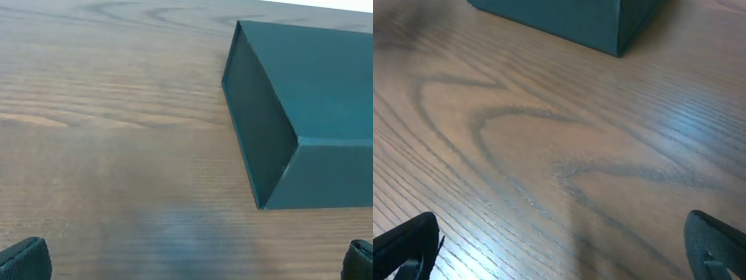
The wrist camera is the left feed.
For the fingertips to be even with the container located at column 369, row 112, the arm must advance 6 in.
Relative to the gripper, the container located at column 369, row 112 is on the right.
